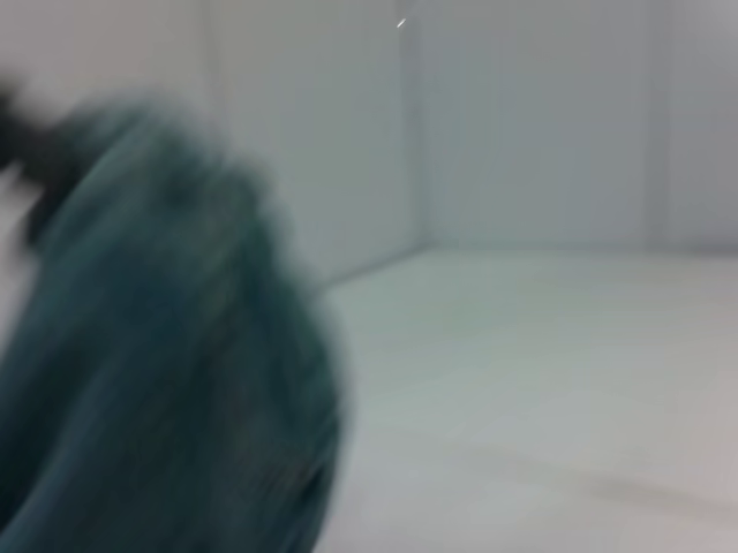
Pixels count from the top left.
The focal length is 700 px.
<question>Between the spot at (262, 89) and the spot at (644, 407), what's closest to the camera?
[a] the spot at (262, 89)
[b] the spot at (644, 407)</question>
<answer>b</answer>
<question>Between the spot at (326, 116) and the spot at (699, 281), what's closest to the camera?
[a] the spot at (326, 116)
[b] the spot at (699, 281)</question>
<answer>b</answer>
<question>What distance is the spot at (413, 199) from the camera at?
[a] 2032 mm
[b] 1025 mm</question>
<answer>b</answer>
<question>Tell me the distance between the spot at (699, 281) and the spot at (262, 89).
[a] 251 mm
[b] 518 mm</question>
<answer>b</answer>
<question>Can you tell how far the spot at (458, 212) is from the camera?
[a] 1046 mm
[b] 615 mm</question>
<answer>a</answer>
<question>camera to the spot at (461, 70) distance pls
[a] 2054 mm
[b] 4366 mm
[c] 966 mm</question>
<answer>c</answer>
